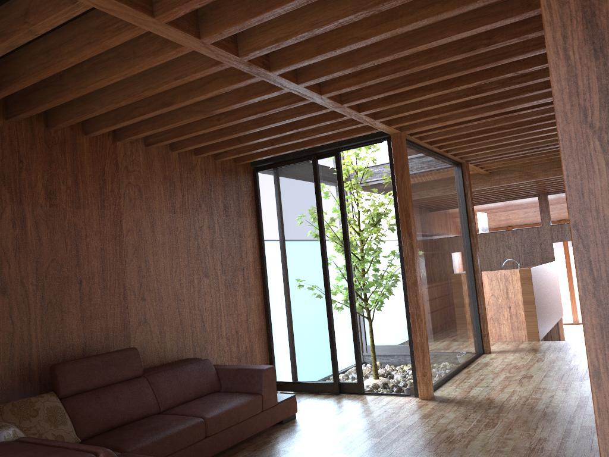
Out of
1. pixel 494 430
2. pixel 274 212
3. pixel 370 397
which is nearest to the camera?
pixel 494 430

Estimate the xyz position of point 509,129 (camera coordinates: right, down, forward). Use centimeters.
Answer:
(182, -94, 488)

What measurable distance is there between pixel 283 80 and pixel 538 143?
378cm

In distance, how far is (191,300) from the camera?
4.50m

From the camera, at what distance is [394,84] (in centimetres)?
346

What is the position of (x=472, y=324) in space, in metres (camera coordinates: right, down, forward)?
(1.83, 1.06, 6.07)

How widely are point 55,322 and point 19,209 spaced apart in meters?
0.76

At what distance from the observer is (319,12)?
246cm

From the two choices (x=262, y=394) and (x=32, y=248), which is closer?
(x=32, y=248)

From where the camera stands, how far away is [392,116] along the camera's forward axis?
4083 mm

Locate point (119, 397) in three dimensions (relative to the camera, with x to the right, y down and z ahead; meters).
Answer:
(-1.25, 1.07, 3.40)

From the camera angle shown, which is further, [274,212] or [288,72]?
[274,212]

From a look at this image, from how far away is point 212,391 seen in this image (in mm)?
4041

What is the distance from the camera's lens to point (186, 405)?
12.1ft

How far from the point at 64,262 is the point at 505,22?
304cm

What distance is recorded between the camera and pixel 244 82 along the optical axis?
306 cm

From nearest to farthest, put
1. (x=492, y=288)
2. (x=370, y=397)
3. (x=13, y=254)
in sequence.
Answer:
(x=13, y=254)
(x=370, y=397)
(x=492, y=288)

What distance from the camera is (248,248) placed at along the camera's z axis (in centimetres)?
526

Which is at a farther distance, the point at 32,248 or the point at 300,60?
the point at 32,248

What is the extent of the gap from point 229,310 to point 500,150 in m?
3.52

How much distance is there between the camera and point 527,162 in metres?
6.80

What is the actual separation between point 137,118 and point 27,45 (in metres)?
0.88

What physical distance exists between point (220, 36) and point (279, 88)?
0.84 metres
